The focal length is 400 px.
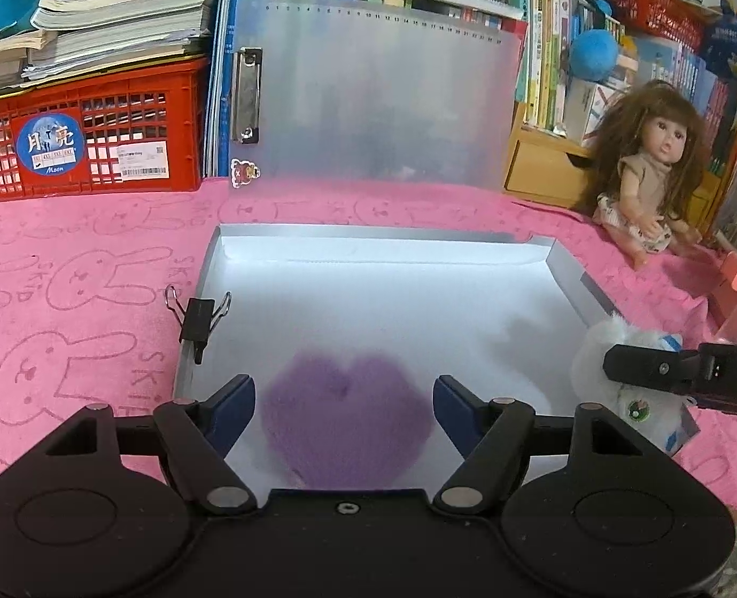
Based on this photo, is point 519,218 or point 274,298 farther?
point 519,218

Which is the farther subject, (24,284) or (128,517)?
(24,284)

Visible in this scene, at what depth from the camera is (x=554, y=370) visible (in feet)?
0.838

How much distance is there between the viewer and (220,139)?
1.281ft

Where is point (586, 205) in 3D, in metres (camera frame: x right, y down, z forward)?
(0.318, -0.133, 0.507)

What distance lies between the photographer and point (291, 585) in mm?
42

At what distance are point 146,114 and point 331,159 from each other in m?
0.210

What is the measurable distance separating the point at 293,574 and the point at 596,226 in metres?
0.555

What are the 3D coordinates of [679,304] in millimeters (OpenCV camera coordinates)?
(369, 10, 366)

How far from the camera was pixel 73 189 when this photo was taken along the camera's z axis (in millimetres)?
363

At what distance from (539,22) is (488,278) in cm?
39.7

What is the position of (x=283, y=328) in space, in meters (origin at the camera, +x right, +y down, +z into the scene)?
(-0.054, 0.019, 0.248)

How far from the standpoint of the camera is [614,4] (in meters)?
0.430

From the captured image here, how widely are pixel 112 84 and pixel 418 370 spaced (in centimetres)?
39.6

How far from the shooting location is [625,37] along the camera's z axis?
421mm

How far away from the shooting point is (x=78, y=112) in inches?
12.26

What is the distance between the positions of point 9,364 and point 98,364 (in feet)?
0.247

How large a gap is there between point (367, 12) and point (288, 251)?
271 millimetres

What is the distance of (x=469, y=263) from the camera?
0.337 metres

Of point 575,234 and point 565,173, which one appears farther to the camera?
point 565,173

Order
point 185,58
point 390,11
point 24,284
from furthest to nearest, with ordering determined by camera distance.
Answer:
point 390,11 → point 185,58 → point 24,284

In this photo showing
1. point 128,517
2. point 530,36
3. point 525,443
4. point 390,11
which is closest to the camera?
point 128,517

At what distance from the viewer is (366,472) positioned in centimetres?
18.4
